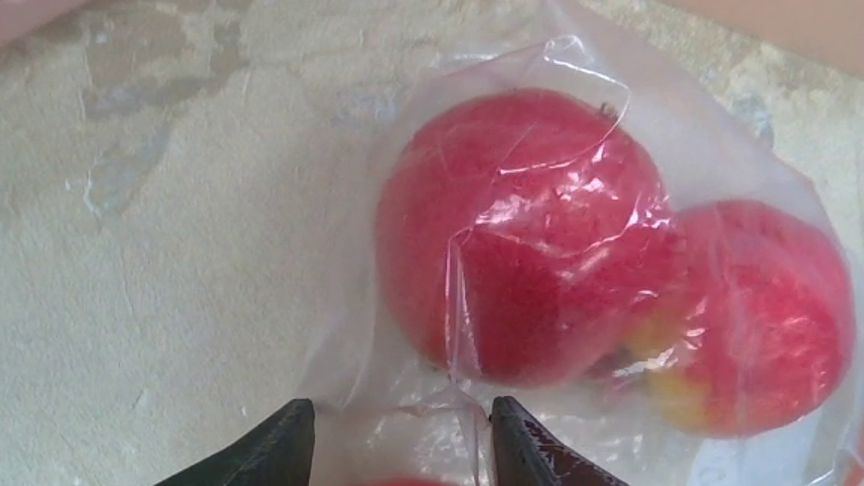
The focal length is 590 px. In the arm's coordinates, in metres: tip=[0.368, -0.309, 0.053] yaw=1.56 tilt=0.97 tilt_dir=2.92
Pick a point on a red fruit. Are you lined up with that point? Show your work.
Red fruit: pixel (521, 194)
Where the gripper would land if it went straight down: (381, 405)
Error right in the image ≈ 0.021 m
Error up in the image ≈ 0.051 m
Image right, in the arm's axes = (cos(yaw), sin(yaw)) = (cos(1.56), sin(1.56)) = (0.011, 1.000)
Image up, in the arm's axes = (-sin(yaw), cos(yaw)) = (-1.000, 0.011)
Move = error right * image right + error up * image up = 0.021 * (0.011, 1.000) + 0.051 * (-1.000, 0.011) = (-0.051, 0.022) m
Goal = tip + move = (0.368, -0.309) + (-0.051, 0.022) = (0.317, -0.287) m
Length of the move = sqrt((-0.051)^2 + 0.022^2) = 0.056 m
Lined up (within 0.02 m)? 0.056 >= 0.02, so no
